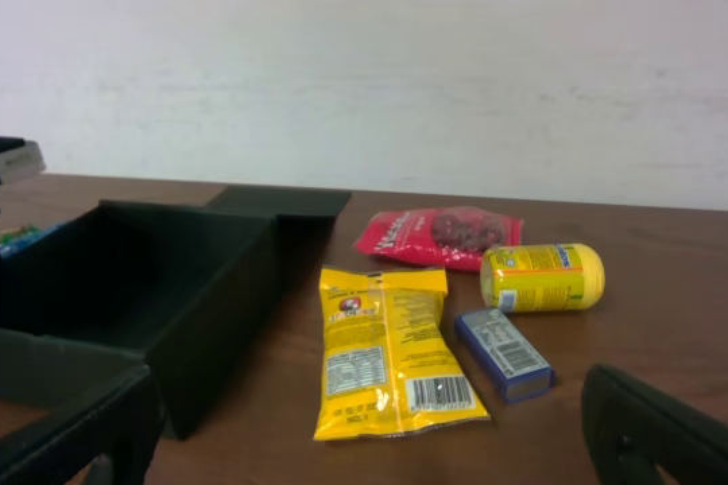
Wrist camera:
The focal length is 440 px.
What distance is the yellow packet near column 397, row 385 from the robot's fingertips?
0.201 m
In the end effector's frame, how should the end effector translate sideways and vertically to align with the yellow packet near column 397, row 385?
right by 0.021 m and down by 0.134 m
